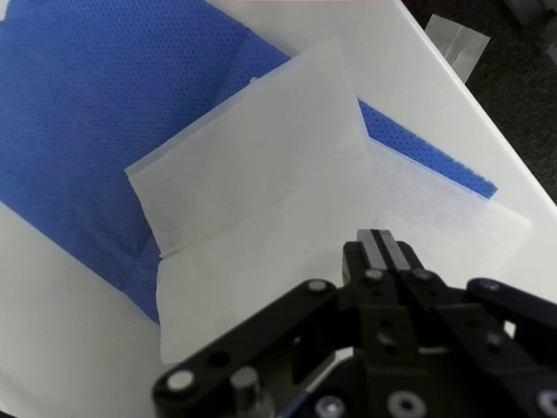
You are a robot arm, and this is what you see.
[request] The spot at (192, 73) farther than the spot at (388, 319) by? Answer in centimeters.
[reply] 18.5cm
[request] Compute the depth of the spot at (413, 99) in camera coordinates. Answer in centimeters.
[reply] 24.2cm
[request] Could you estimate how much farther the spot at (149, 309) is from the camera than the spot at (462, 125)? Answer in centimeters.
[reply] 11.9cm
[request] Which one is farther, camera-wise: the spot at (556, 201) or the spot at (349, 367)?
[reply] The spot at (556, 201)
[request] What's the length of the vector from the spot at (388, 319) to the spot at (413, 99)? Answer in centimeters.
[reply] 18.3cm
